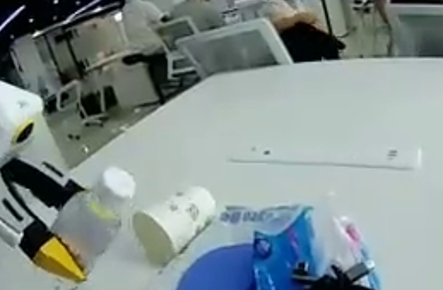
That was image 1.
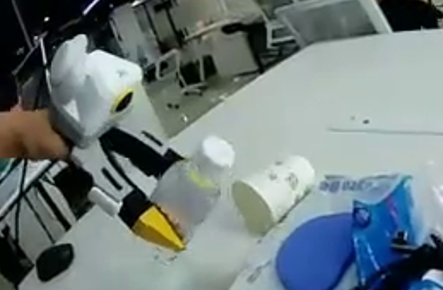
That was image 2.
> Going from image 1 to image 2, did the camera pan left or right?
left
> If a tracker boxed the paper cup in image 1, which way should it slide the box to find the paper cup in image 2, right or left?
right
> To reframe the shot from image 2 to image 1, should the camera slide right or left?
right
